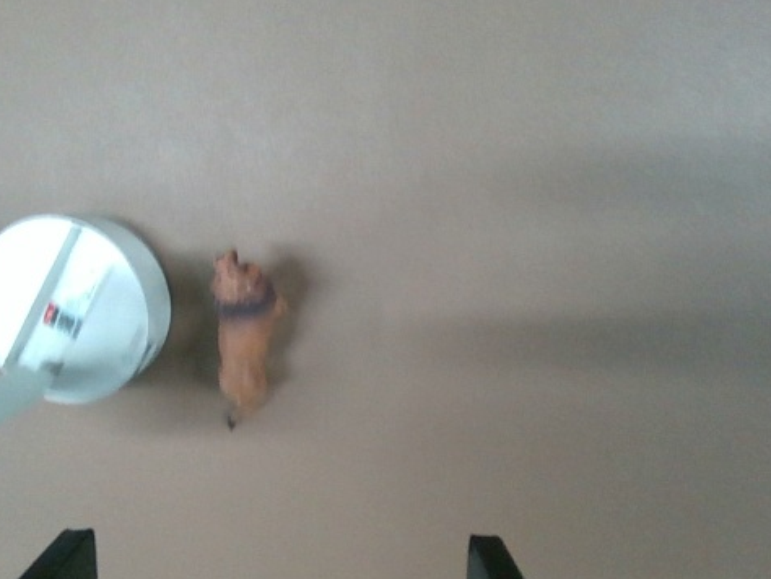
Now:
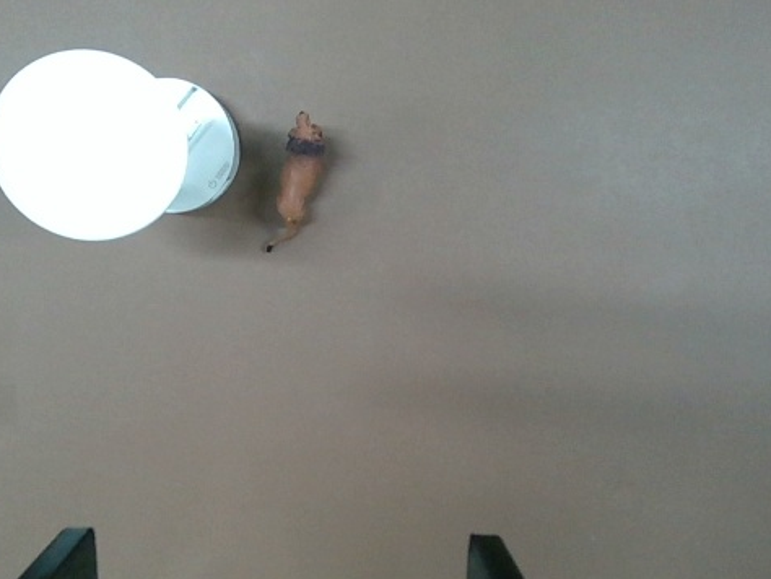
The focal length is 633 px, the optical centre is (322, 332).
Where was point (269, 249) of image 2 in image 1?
[231, 425]
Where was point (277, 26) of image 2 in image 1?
[188, 108]
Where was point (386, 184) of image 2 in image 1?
[389, 314]
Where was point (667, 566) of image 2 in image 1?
out of view
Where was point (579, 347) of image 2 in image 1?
[734, 521]
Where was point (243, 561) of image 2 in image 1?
out of view
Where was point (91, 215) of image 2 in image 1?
out of view
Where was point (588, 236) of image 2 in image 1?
[732, 354]
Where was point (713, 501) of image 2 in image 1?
out of view
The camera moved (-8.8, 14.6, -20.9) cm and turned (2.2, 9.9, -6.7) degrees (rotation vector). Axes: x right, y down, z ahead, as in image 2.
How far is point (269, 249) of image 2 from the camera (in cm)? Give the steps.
Same point in image 1: (231, 425)
Lens distortion: small
With the camera's turn undone = (231, 425) rotated by (-2.2, -9.9, 6.7) degrees = (102, 436)
Parallax in y = 436 - 249 = 187 px
Pixels from centre = 436 - 332 = 104 px
Depth = (focal length * move down - pixels from centre * move ahead) / parallax = (633 * 14.6 - 104 * (-20.9)) / 187 = (9241.8 - (-2173.6)) / 187 = 11415.4 / 187 = 61.0 cm
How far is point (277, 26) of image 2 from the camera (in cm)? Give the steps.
Same point in image 1: (188, 108)
Lens distortion: small
With the camera's turn undone = (188, 108) rotated by (-2.2, -9.9, 6.7) degrees = (99, 104)
Parallax in x = 99 - 277 = -178 px
Pixels from centre = 99 - 322 = -223 px
Depth = (focal length * move right - pixels from centre * move ahead) / parallax = (633 * (-8.8) - (-223) * (-20.9)) / (-178) = (-5570.4 - 4660.7) / (-178) = -10231.1 / (-178) = 57.5 cm
